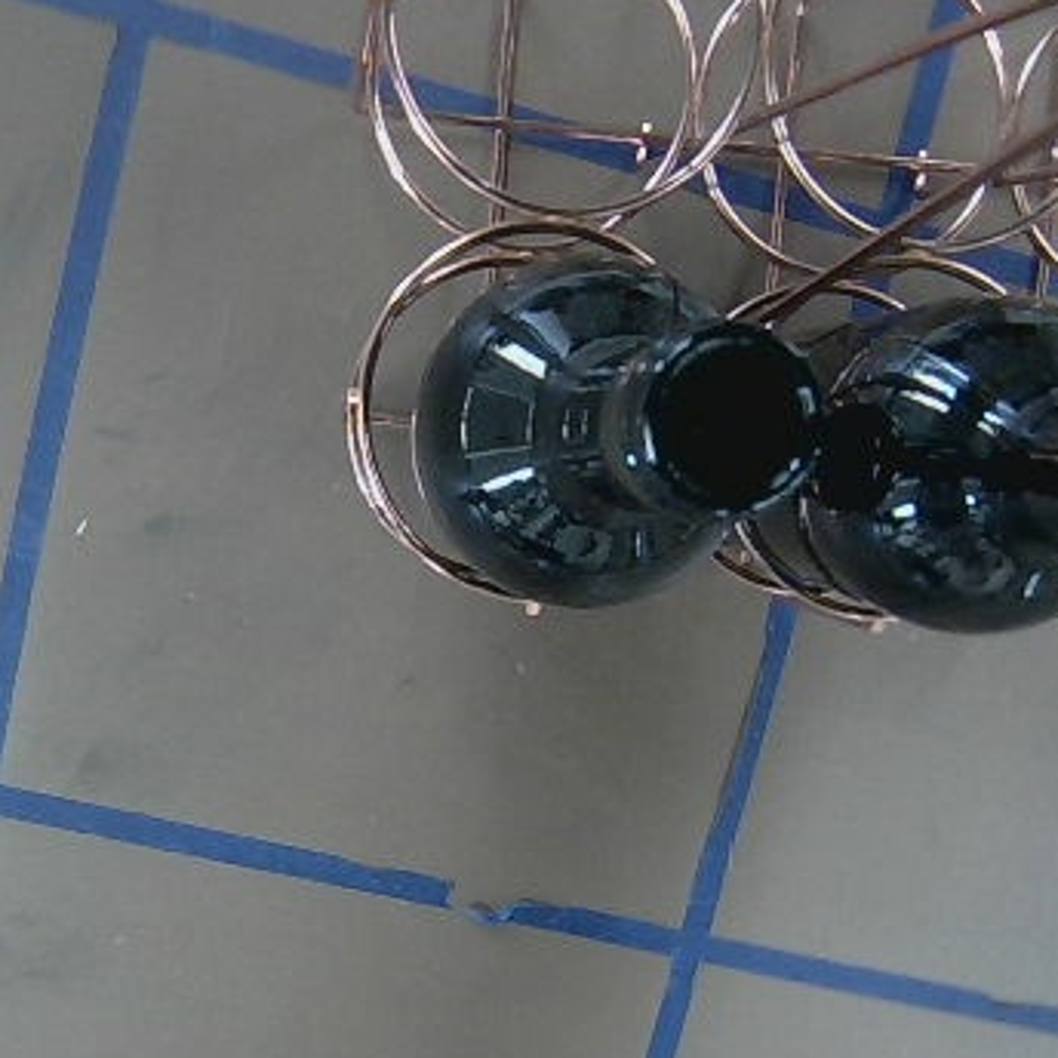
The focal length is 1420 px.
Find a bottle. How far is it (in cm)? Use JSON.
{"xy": [662, 382], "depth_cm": 19.9}
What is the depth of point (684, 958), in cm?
48.0
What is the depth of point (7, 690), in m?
0.44
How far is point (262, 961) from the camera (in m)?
0.47
